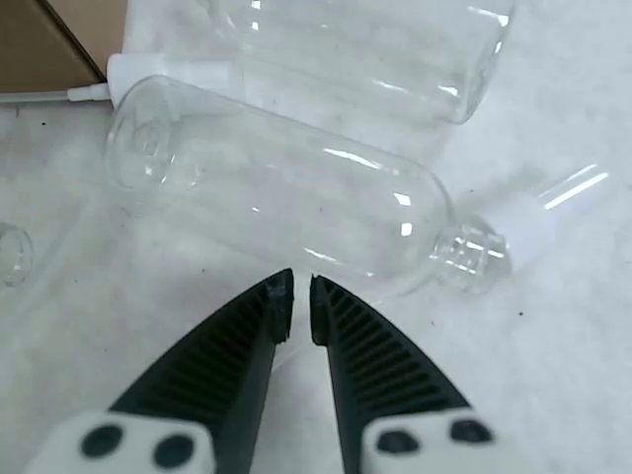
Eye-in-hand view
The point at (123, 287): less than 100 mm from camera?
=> no
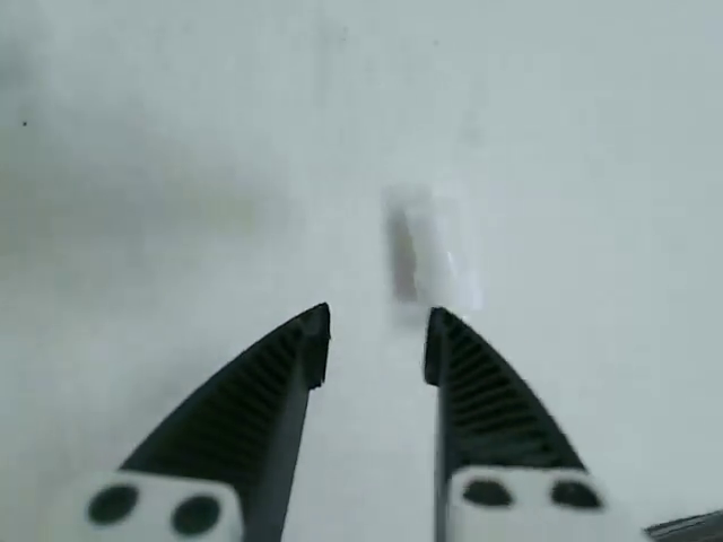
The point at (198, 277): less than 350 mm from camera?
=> yes
